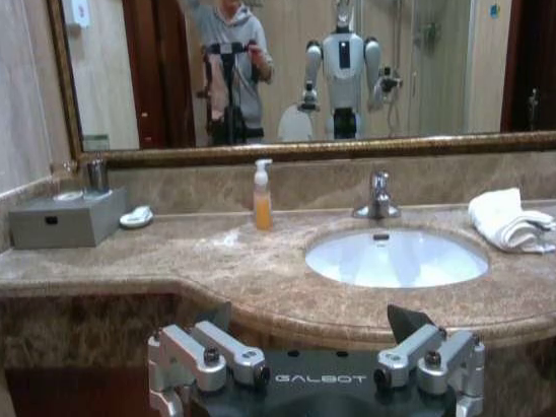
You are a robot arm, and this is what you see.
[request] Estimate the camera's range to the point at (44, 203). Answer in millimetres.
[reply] Approx. 839 mm
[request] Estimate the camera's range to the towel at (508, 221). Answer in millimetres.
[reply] Approx. 669 mm
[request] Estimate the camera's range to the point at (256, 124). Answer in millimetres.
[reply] Approx. 1853 mm
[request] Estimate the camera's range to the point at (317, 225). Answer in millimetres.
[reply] Approx. 836 mm
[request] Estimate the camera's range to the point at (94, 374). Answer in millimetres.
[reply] Approx. 768 mm
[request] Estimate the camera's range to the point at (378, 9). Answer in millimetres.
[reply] Approx. 2697 mm
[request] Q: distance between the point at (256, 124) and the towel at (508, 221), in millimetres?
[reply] Approx. 1384 mm
